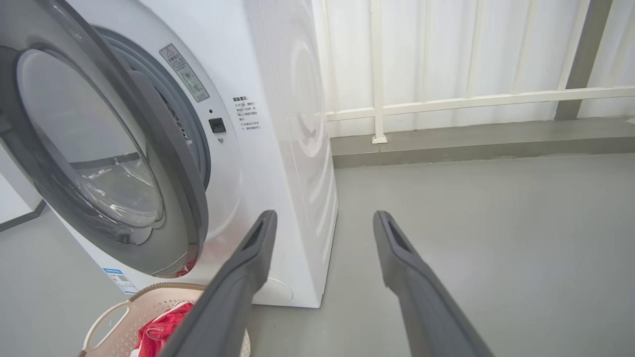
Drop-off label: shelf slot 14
Operator: Tell which is farther away: pixel column 185, row 98 or pixel column 290, row 305.
Robot: pixel column 290, row 305
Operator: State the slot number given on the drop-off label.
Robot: The drop-off label gives slot 14.
Operator: Which is nearer to the camera, would you say: the big white boxy washing machine at column 292, row 149 or pixel column 583, row 106?
Robot: big white boxy washing machine at column 292, row 149
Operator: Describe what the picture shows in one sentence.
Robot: An open gripper is in front of a white front-loading washing machine with its round door open, beside a basket with red fabric in it, on a grey floor with a pale railing behind.
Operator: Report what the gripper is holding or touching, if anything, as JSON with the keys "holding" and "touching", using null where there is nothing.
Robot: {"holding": null, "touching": null}
